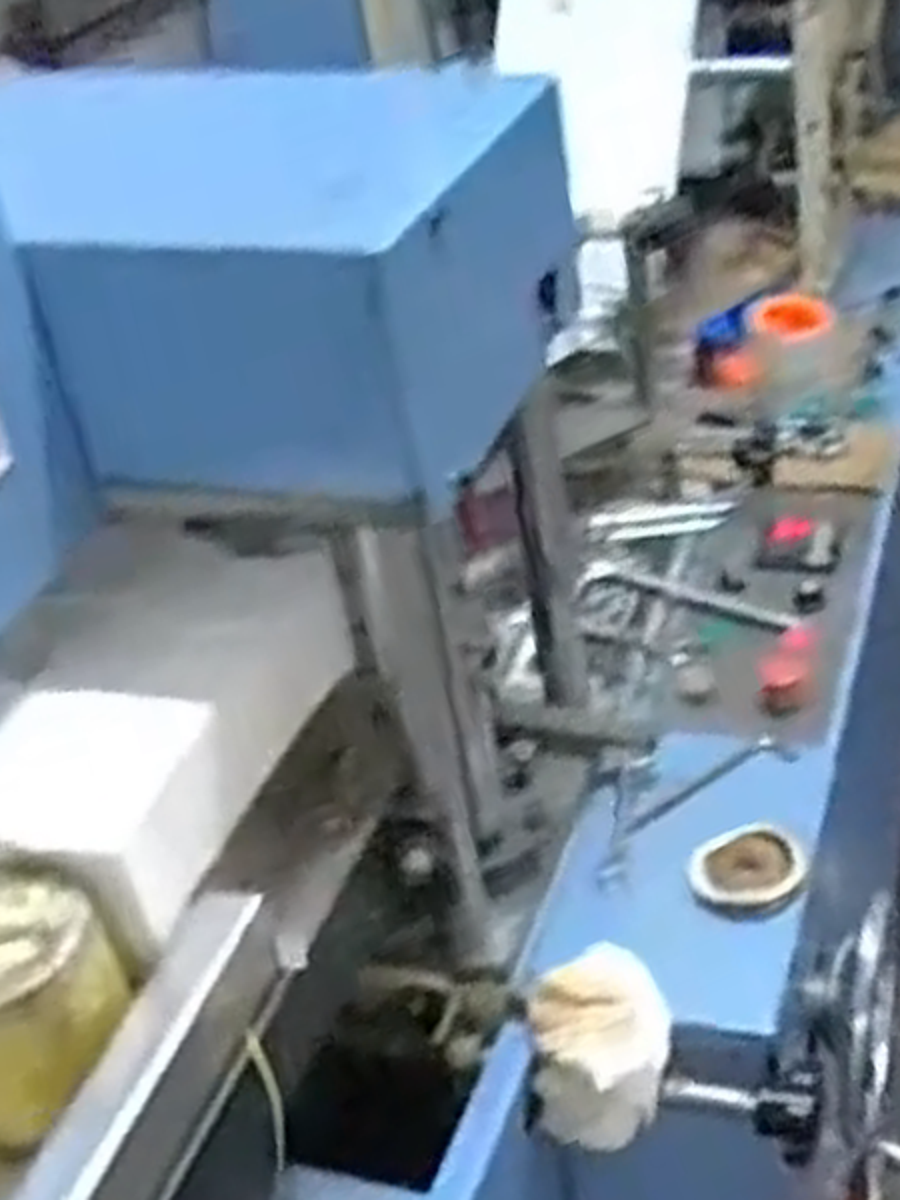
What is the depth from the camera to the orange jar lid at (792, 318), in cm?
168.6
